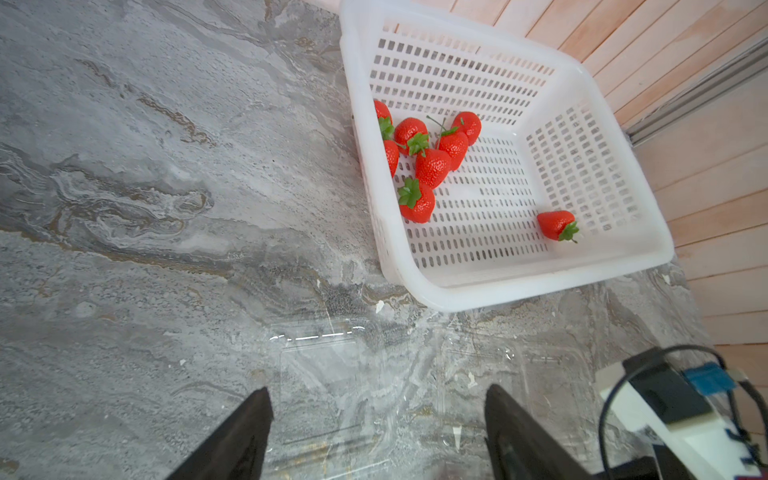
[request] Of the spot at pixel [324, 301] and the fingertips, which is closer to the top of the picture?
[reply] The spot at pixel [324, 301]
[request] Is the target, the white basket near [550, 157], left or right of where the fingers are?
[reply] Right
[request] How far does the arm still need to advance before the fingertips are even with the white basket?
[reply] ~0.324 m
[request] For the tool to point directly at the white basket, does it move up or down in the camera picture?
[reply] Up
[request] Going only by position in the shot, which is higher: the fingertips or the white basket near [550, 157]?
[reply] The white basket near [550, 157]
